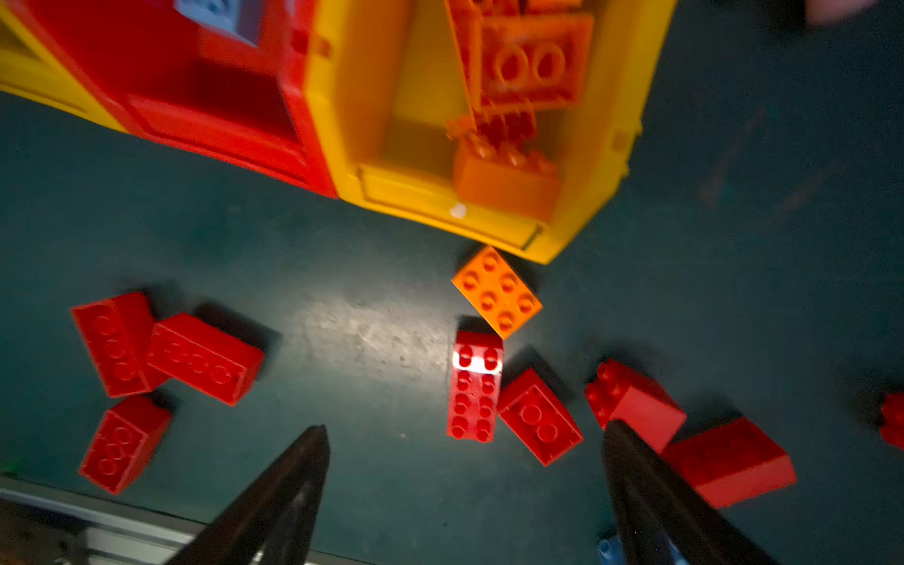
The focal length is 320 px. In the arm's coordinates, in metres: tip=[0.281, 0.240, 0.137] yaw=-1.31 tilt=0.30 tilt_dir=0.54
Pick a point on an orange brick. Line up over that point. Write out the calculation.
Orange brick: at (494, 289)
Where the gripper would land: (464, 306)
Gap right in the image: about 0.019 m
Gap up in the image: about 0.017 m
Image right, in the arm's axes = (cos(yaw), sin(yaw)) = (cos(-1.31), sin(-1.31)) = (0.258, -0.966)
Image up, in the arm's axes = (-sin(yaw), cos(yaw)) = (0.966, 0.258)
Move = gap right * image right + gap up * image up = 0.019 * (0.258, -0.966) + 0.017 * (0.966, 0.258) = (0.021, -0.014) m
Target = tip + move = (0.281, 0.240) + (0.021, -0.014) = (0.302, 0.226) m
Length of the move = sqrt(0.021^2 + (-0.014)^2) = 0.025 m
Lined up before moving (within 0.02 m)? 0.025 >= 0.02, so no
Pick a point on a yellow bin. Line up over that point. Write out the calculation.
Yellow bin: at (365, 40)
Where the gripper would land: (464, 306)
Gap right in the image: about -0.041 m
Gap up in the image: about 0.130 m
Image right, in the arm's axes = (cos(yaw), sin(yaw)) = (cos(-1.31), sin(-1.31)) = (0.258, -0.966)
Image up, in the arm's axes = (-sin(yaw), cos(yaw)) = (0.966, 0.258)
Move = gap right * image right + gap up * image up = -0.041 * (0.258, -0.966) + 0.130 * (0.966, 0.258) = (0.115, 0.073) m
Target = tip + move = (0.281, 0.240) + (0.115, 0.073) = (0.396, 0.313) m
Length of the move = sqrt(0.115^2 + 0.073^2) = 0.136 m
Lined up before moving (within 0.02 m)? 0.136 >= 0.02, so no
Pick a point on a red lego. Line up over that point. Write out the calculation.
Red lego: at (136, 420)
Where the gripper would land: (464, 306)
Gap right in the image: about -0.238 m
Gap up in the image: about -0.080 m
Image right, in the arm's axes = (cos(yaw), sin(yaw)) = (cos(-1.31), sin(-1.31)) = (0.258, -0.966)
Image up, in the arm's axes = (-sin(yaw), cos(yaw)) = (0.966, 0.258)
Move = gap right * image right + gap up * image up = -0.238 * (0.258, -0.966) + (-0.080) * (0.966, 0.258) = (-0.139, 0.209) m
Target = tip + move = (0.281, 0.240) + (-0.139, 0.209) = (0.142, 0.449) m
Length of the move = sqrt((-0.139)^2 + 0.209^2) = 0.251 m
Lined up before moving (within 0.02 m)? 0.251 >= 0.02, so no
